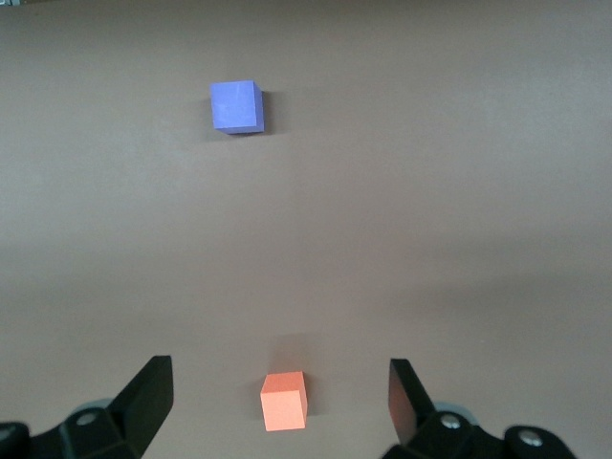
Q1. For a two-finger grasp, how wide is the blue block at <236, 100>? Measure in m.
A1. 0.068

